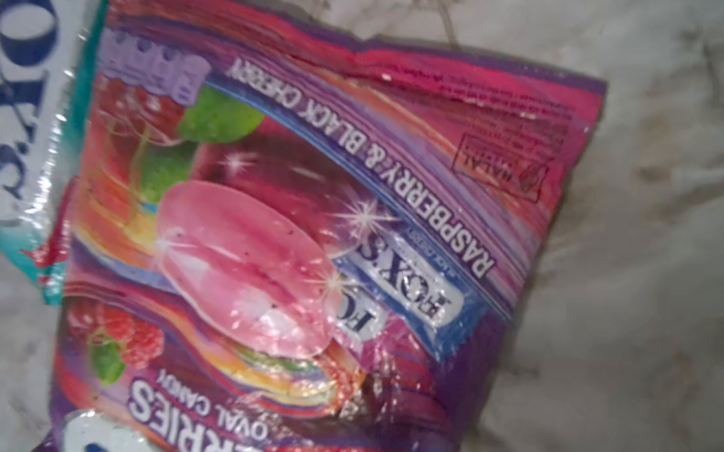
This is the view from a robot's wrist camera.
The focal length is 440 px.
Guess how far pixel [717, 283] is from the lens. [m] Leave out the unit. 0.081
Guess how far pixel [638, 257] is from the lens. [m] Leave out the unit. 0.089
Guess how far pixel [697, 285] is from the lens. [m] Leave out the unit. 0.082
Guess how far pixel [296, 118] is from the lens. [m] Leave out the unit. 0.109
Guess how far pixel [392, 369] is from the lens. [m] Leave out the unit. 0.102
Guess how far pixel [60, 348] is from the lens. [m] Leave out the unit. 0.148
